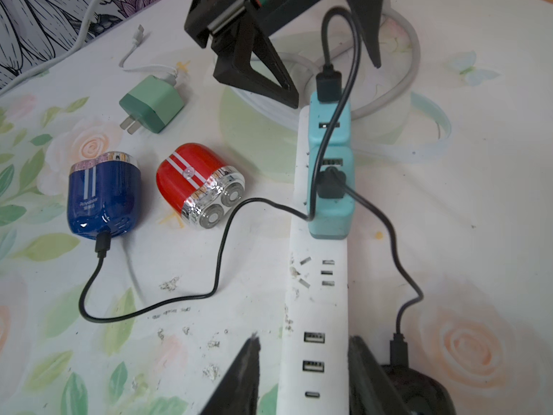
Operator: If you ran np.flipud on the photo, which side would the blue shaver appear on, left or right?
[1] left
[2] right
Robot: 1
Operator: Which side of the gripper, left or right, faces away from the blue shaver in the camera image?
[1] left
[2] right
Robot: 2
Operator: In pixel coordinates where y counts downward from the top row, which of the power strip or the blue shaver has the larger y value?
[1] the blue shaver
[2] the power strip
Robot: 2
